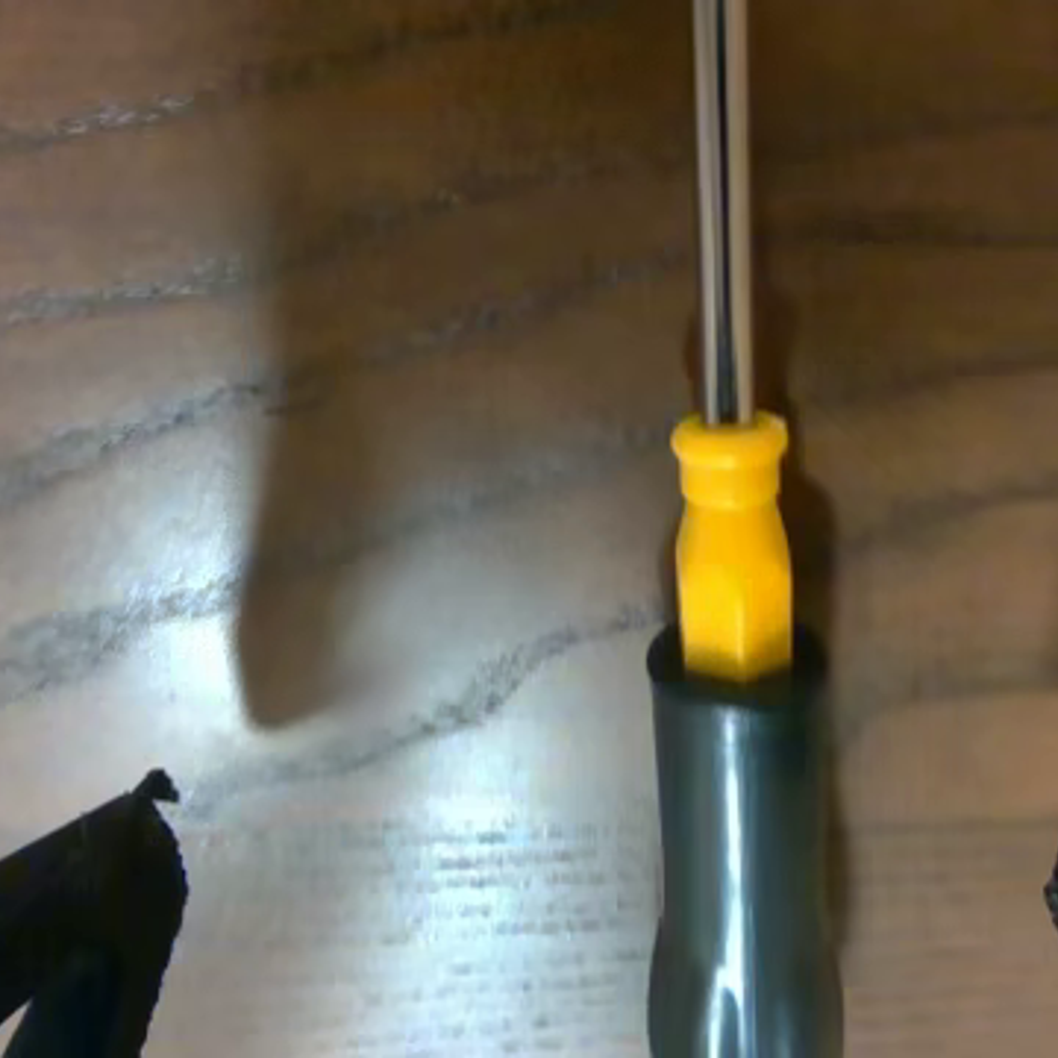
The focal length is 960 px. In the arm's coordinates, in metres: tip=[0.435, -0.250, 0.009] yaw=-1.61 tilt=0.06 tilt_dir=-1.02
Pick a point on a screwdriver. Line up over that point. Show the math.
Screwdriver: pixel (745, 971)
Going straight down, the gripper lands at: (600, 761)
Offset right in the picture ≈ 0.015 m
Offset up in the picture ≈ -0.015 m
Picture right, in the arm's axes = (cos(yaw), sin(yaw)) = (cos(-1.61), sin(-1.61)) = (-0.039, -0.999)
Picture up, in the arm's axes = (-sin(yaw), cos(yaw)) = (0.999, -0.039)
Move = offset right × picture right + offset up × picture up = 0.015 × (-0.039, -0.999) + (-0.015) × (0.999, -0.039) = (-0.016, -0.014) m
New position = tip + move = (0.435, -0.250) + (-0.016, -0.014) = (0.419, -0.264) m
Length of the move = √((-0.016)² + (-0.014)²) = 0.021 m
Lined up before moving (within 0.02 m)? 0.021 ≥ 0.02, so no
